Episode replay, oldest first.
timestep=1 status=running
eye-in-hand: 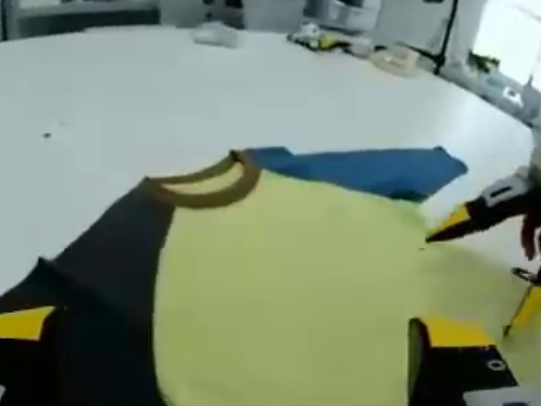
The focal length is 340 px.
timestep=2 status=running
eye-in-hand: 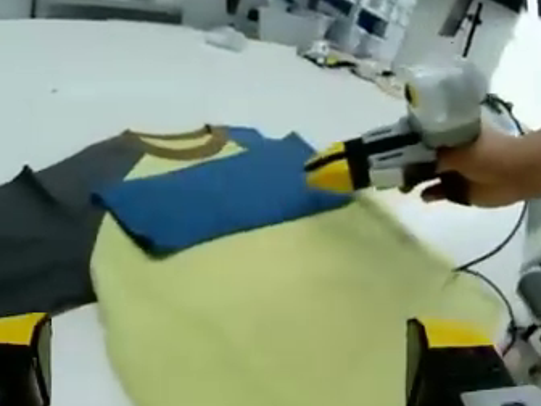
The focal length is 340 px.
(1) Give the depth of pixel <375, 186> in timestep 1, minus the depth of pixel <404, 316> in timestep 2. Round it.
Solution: 14 centimeters
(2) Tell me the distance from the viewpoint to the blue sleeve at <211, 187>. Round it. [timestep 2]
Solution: 33 centimeters
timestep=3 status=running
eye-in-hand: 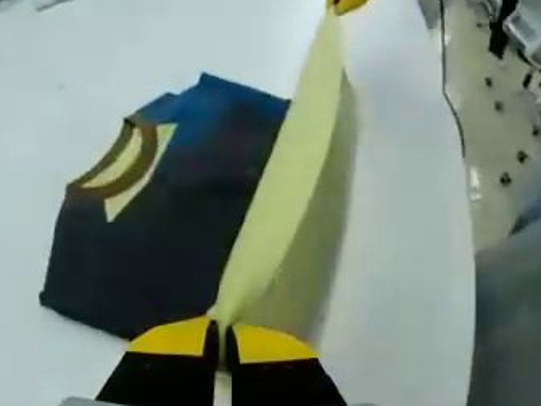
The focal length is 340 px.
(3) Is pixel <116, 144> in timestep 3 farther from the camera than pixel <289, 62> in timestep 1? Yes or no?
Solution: no
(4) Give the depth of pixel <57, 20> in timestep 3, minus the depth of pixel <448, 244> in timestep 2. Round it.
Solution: 18 centimeters
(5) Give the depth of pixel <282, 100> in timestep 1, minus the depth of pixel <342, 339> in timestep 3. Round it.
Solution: 35 centimeters
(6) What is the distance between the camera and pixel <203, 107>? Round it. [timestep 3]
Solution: 42 centimeters
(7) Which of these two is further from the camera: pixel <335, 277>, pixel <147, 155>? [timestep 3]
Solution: pixel <147, 155>
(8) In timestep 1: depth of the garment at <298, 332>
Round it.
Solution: 23 centimeters
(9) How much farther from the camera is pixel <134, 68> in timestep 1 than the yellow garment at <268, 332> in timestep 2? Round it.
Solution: 37 centimeters
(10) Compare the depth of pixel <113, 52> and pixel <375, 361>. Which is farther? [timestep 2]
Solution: pixel <113, 52>
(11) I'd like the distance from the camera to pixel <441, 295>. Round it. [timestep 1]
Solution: 30 centimeters
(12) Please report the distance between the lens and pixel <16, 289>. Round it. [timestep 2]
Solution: 17 centimeters
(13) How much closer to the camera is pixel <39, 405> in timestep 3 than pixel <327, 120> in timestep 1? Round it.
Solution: 40 centimeters
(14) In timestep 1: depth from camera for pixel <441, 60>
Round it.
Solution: 186 centimeters
